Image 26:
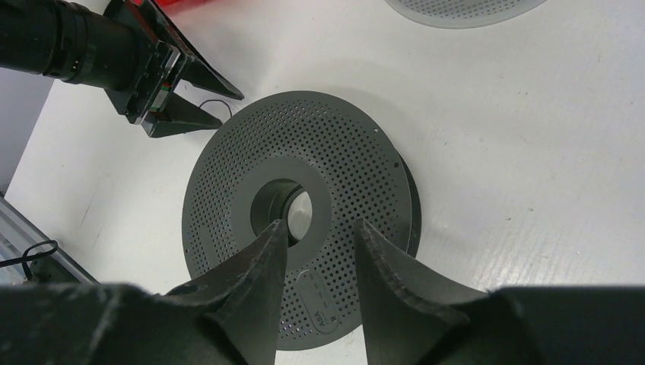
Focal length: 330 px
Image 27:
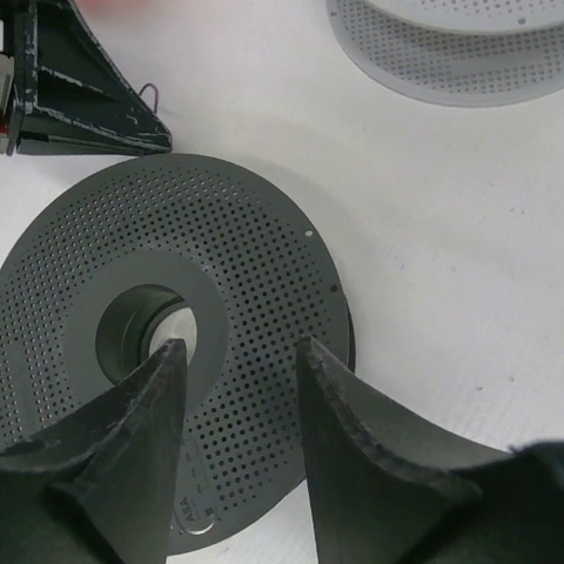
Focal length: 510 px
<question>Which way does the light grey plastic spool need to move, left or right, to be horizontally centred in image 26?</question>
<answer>left</answer>
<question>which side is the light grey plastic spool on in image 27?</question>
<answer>right</answer>
